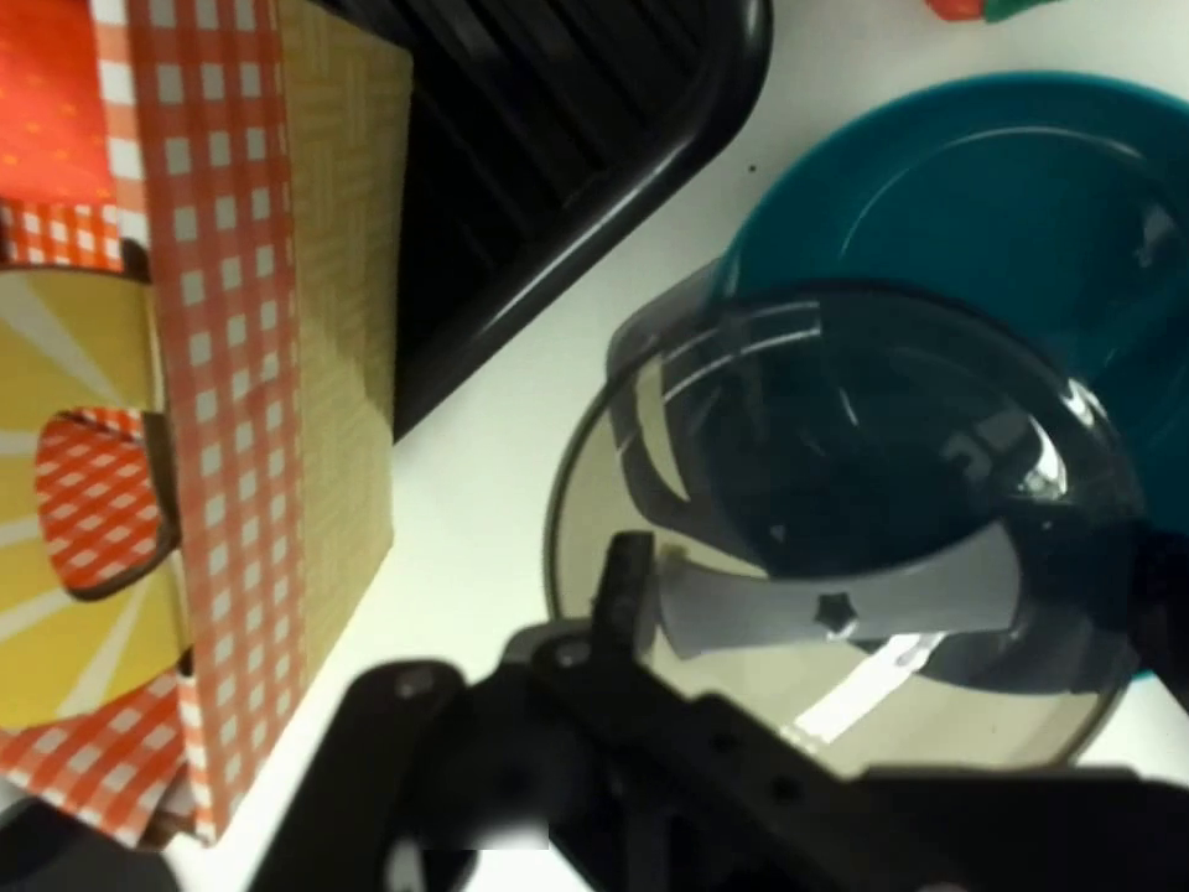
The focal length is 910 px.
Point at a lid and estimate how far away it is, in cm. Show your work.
Pixel: (867, 468)
Opposite edges: (607, 387), (1134, 660)
Size in the image = sqrt((1134 - 607)^2 + (660 - 387)^2) = 594 px
Actual size ≈ 10.8 cm
Depth = focal length * actual size / size in the image = 910 * 10.8 / 594 = 16.5 cm
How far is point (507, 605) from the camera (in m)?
0.311
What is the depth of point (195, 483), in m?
0.163
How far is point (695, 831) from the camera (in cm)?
8.7
